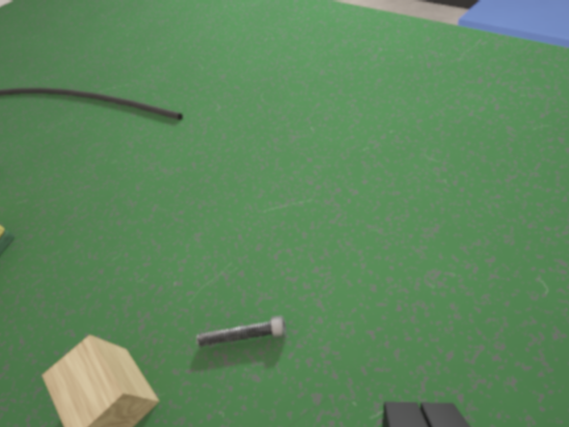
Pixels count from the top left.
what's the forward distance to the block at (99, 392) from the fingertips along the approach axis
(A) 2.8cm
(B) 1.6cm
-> A
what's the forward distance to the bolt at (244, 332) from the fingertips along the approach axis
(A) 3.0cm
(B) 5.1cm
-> B
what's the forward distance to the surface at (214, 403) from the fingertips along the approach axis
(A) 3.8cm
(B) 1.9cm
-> A
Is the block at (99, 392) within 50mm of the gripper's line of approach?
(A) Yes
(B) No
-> B
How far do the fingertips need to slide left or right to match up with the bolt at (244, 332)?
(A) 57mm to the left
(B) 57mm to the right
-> A
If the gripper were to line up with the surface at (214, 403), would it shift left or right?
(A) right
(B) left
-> B
